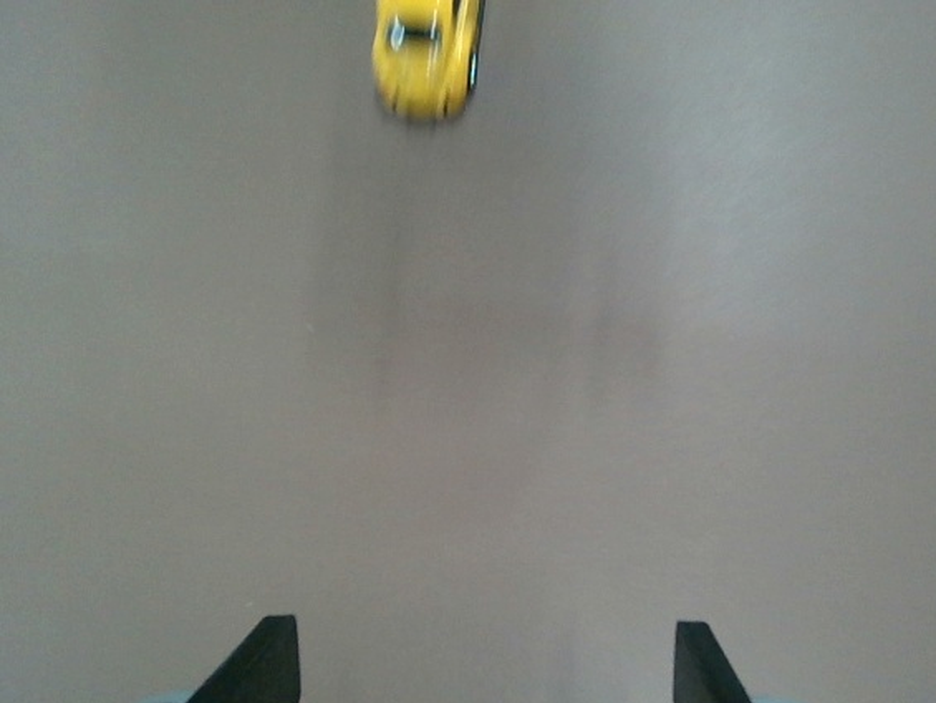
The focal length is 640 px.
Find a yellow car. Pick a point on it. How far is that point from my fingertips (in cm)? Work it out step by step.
Where the fingertips would meet: pixel (491, 634), depth ≈ 16.4 cm
Yellow car: pixel (424, 48), depth ≈ 28.8 cm
Ahead = object depth − fingertip depth = 28.8 − 16.4 = 12.4 cm
Right of the fingertips ≈ -3.9 cm
Down from the fingertips ≈ -21.9 cm
Distance = √(ahead² + right² + down²) = √(12.4² + (-3.9)² + (-21.9)²) = 25.5 cm
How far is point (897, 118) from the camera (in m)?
0.287
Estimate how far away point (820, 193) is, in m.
0.288
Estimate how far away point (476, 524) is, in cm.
29.2
